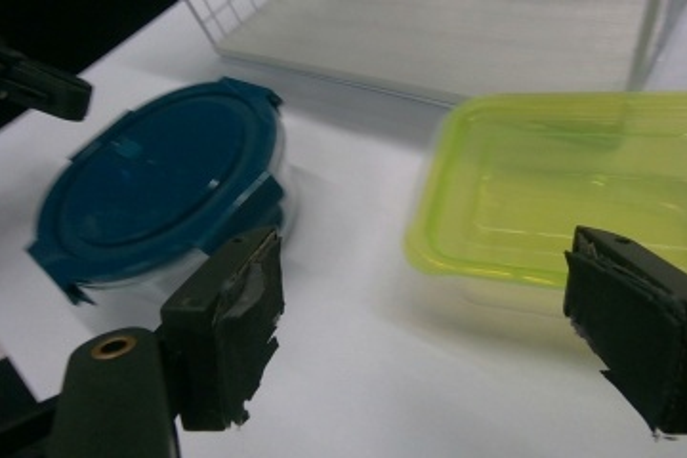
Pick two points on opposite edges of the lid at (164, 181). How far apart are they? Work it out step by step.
True size ≈ 13.9 cm
Opposite edges: (39, 228), (276, 141)
Apparent size = √((276 - 39)² + (228 - 141)²) = 252 px
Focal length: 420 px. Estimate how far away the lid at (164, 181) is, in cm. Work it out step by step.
Distance from the camera = focal length × true size / apparent size = 420 × 13.9 / 252 = 23.2 cm
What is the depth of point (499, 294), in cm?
21.2
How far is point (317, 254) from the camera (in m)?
0.255
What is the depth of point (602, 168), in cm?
23.9
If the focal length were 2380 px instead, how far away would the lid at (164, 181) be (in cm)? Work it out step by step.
Distance from the camera = focal length × true size / apparent size = 2380 × 13.9 / 252 = 131.3 cm
